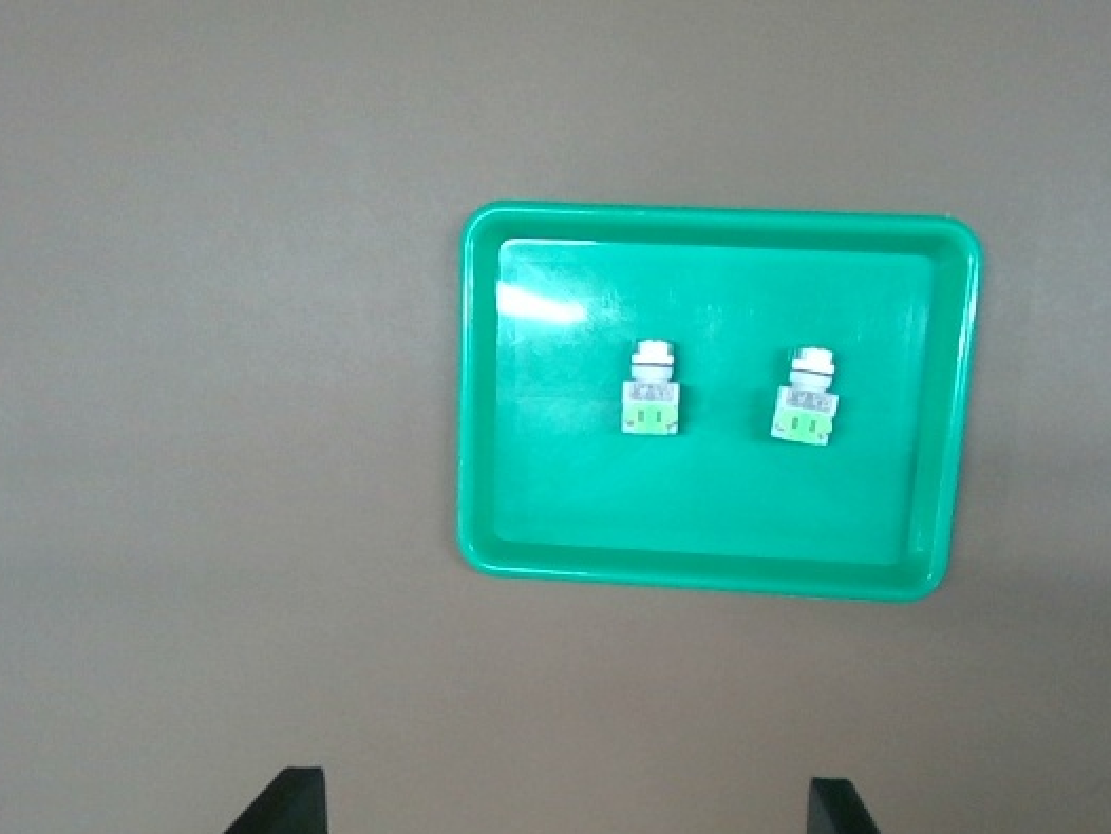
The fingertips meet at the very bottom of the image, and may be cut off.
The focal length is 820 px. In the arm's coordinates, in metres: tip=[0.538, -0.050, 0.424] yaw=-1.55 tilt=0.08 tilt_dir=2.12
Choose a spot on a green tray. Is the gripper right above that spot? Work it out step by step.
Green tray: at (727, 507)
Where the gripper would land: (648, 524)
Error right in the image ≈ 0.056 m
Error up in the image ≈ 0.013 m
Image right, in the arm's axes = (cos(yaw), sin(yaw)) = (cos(-1.55), sin(-1.55)) = (0.021, -1.000)
Image up, in the arm's axes = (-sin(yaw), cos(yaw)) = (1.000, 0.021)
Move = error right · image right + error up · image up = 0.056 · (0.021, -1.000) + 0.013 · (1.000, 0.021) = (0.014, -0.056) m
Target = tip + move = (0.538, -0.050) + (0.014, -0.056) = (0.552, -0.106) m
Length of the move = √(0.014² + (-0.056)²) = 0.058 m
Lined up (within 0.02 m)? 0.058 ≥ 0.02, so no
